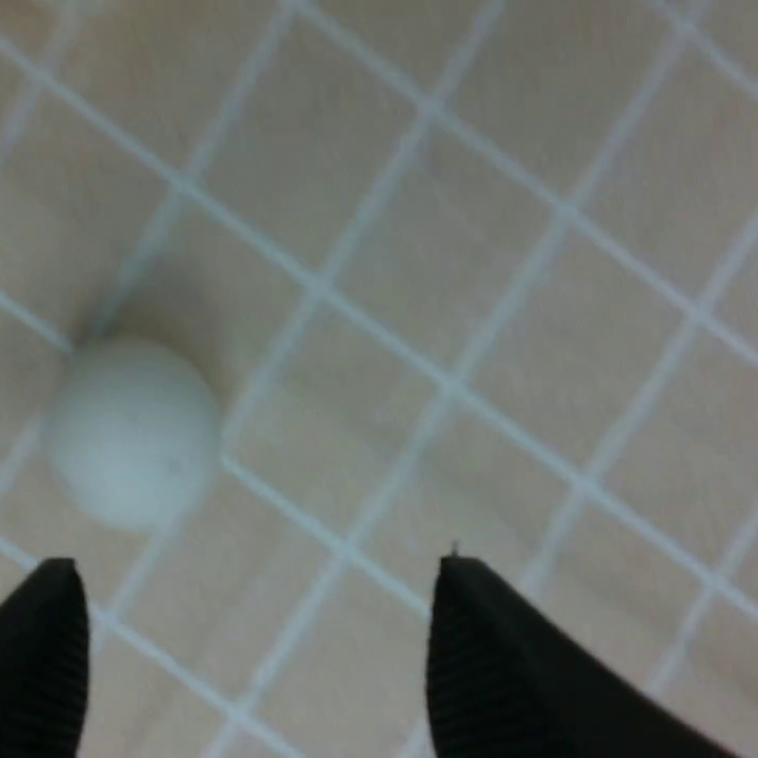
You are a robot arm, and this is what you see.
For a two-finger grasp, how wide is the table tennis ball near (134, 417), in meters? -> 0.043 meters
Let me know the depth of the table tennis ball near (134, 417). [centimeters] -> 21.7 centimeters
